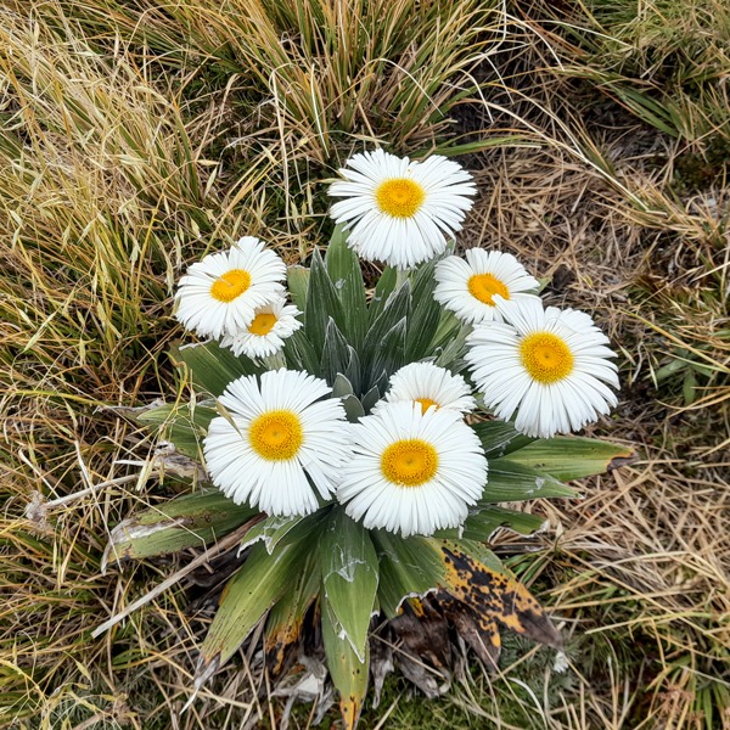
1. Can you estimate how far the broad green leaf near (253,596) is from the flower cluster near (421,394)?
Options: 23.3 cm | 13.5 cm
13.5 cm
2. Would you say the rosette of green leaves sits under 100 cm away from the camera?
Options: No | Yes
Yes
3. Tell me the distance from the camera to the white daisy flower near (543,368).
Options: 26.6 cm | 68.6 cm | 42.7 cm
42.7 cm
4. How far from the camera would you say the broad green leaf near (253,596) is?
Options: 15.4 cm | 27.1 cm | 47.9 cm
47.9 cm
